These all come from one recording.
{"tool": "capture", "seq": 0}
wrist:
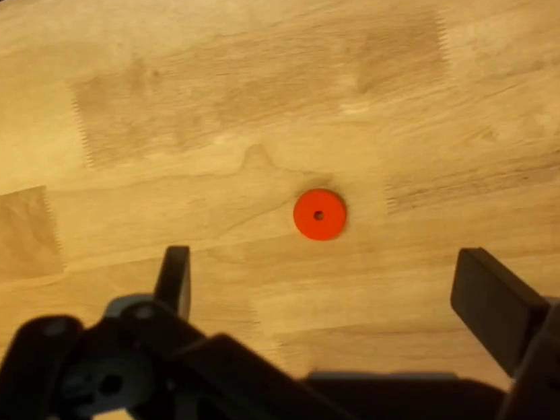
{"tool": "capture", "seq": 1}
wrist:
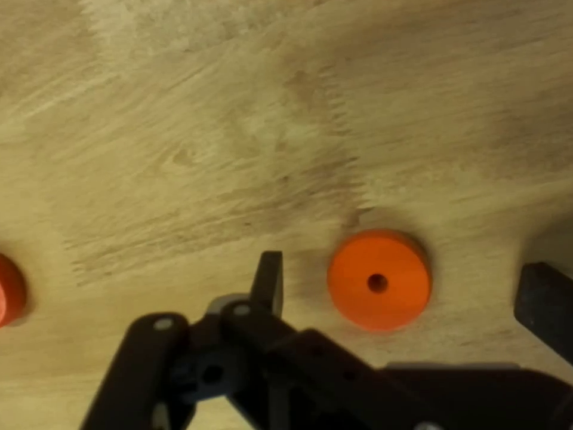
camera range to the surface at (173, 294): 190 millimeters
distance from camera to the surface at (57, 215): 198 millimeters
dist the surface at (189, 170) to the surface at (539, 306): 134 millimeters
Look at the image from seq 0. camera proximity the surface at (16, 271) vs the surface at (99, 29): The surface at (99, 29)
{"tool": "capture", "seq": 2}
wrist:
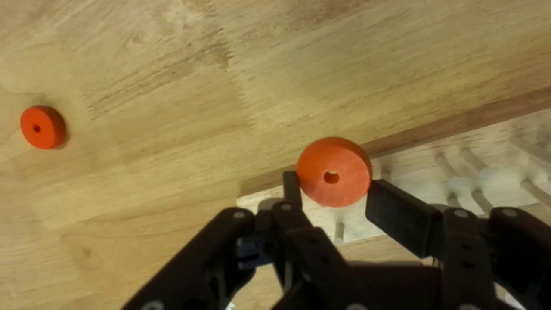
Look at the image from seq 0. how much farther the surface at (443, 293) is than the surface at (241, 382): 280 millimeters
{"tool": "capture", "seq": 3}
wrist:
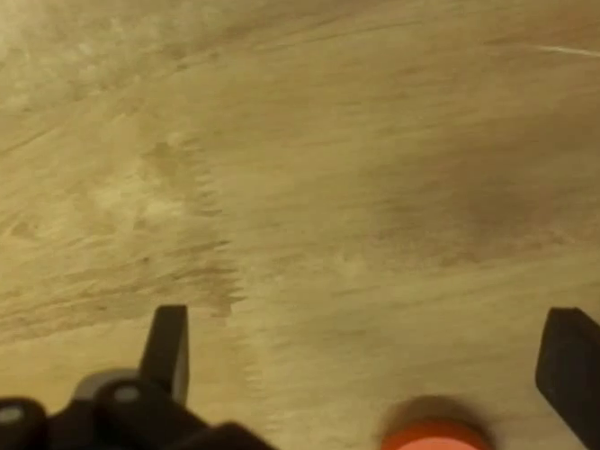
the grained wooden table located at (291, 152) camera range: 193 millimeters
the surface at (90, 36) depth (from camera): 189 millimeters
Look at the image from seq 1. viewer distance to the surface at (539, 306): 137 millimeters
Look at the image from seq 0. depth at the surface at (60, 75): 378 millimeters
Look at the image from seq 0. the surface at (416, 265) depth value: 364 millimeters
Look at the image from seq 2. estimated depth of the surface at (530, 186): 185 millimeters
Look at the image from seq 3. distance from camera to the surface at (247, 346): 212 millimeters
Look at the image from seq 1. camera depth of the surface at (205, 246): 181 millimeters
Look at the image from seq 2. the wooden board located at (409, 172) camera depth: 201 millimeters
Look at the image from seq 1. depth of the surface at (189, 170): 175 millimeters
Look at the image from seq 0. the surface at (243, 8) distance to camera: 347 millimeters
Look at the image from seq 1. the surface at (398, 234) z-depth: 154 millimeters
